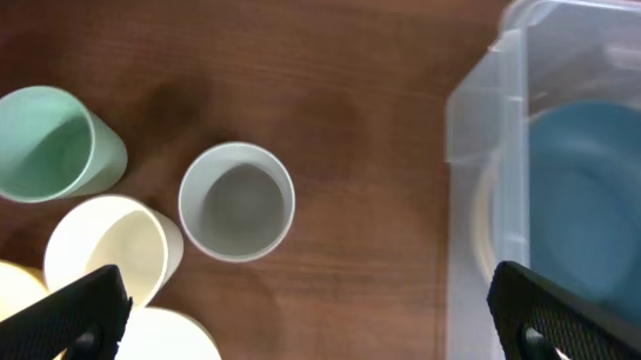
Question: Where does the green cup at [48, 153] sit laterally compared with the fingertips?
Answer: Left by 8.5 inches

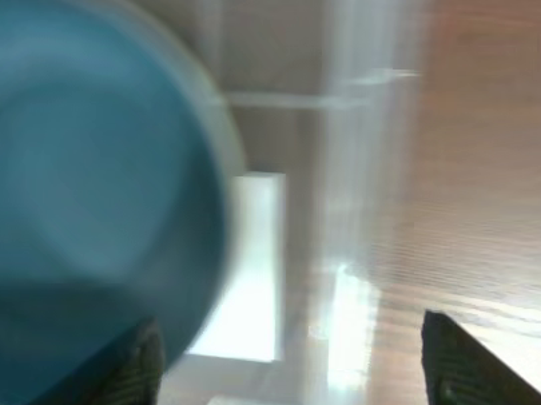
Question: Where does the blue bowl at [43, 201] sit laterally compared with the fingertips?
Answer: Left by 5.6 inches

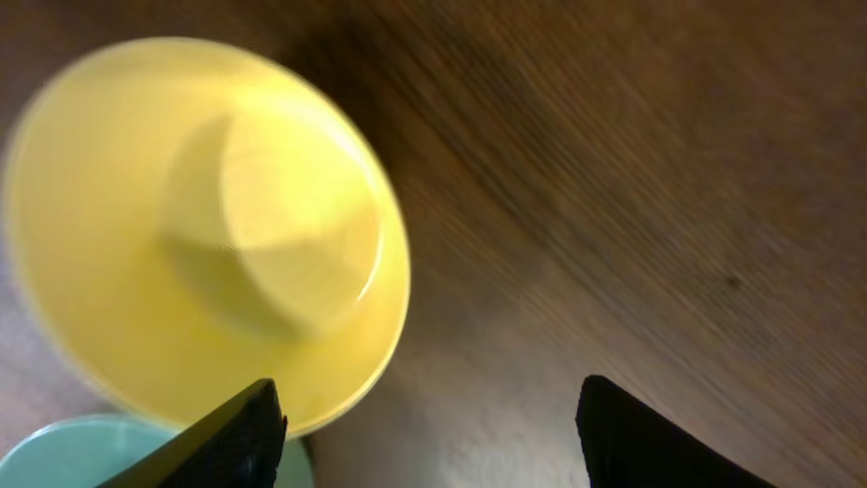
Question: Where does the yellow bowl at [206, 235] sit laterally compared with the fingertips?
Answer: Left by 3.5 inches

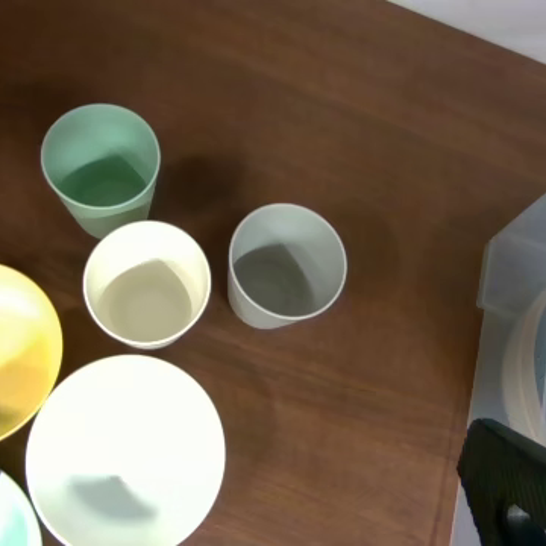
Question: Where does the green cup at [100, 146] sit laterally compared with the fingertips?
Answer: Left by 3.8 inches

